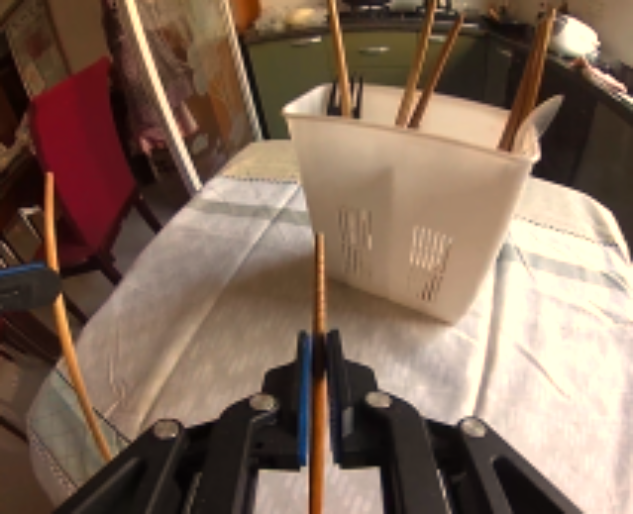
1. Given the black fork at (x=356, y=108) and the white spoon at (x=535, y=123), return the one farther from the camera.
the black fork
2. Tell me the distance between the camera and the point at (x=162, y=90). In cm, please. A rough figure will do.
67 centimetres
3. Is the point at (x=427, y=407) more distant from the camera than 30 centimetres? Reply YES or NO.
NO
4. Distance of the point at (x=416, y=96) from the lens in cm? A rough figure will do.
17 centimetres
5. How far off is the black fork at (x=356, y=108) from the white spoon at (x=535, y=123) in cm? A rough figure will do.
11 centimetres
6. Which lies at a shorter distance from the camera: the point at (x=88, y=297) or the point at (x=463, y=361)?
the point at (x=463, y=361)
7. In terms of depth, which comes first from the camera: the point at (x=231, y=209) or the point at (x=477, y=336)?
the point at (x=477, y=336)
